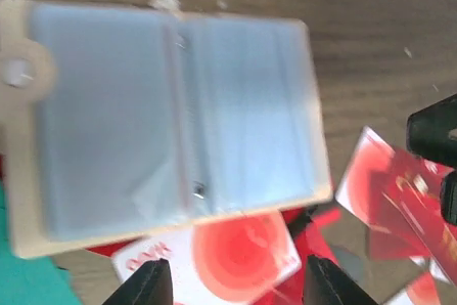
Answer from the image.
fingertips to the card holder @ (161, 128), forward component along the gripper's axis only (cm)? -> Still 8.9 cm.
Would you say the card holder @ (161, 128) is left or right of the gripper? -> Looks like left.
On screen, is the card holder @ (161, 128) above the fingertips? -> Yes.
